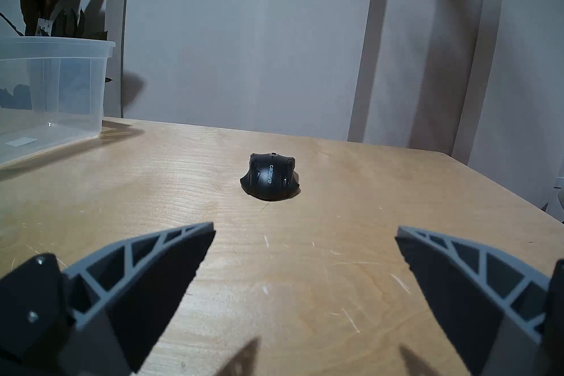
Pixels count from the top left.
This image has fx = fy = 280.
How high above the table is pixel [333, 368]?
Approximately 0.0 centimetres.
